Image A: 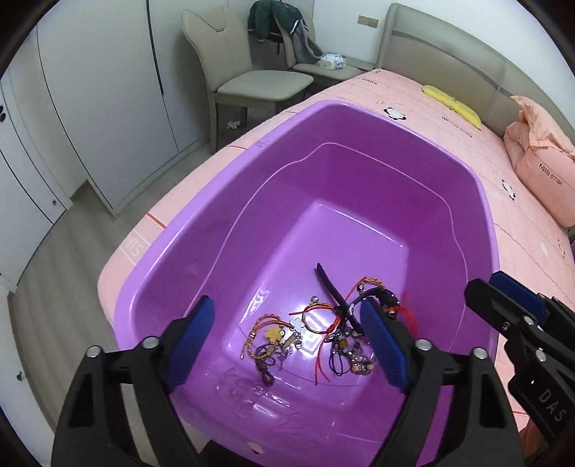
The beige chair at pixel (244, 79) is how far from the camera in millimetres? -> 853 mm
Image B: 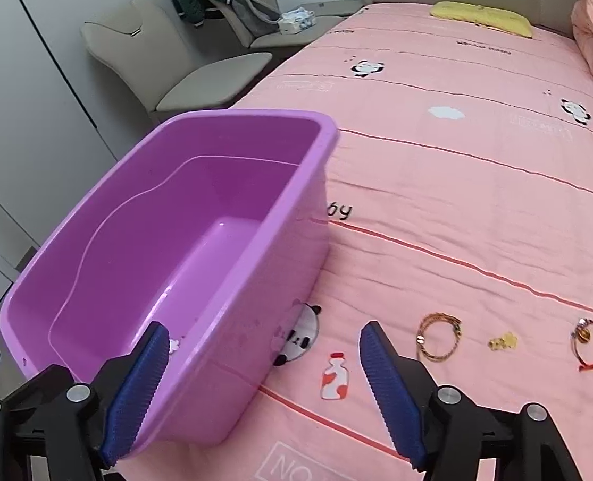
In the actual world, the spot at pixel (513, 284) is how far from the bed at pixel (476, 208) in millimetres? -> 133 mm
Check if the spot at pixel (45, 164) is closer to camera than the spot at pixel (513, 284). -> No
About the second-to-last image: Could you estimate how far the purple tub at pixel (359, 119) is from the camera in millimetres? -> 258 mm
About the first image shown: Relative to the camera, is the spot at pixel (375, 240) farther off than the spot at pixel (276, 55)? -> No
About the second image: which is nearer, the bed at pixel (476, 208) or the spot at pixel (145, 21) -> The bed at pixel (476, 208)
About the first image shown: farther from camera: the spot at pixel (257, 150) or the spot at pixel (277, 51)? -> The spot at pixel (277, 51)
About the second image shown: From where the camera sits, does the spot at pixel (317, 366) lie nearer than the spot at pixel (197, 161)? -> Yes
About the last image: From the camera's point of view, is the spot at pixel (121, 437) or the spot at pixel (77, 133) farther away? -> The spot at pixel (77, 133)
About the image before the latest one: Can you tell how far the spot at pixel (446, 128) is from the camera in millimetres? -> 720 mm
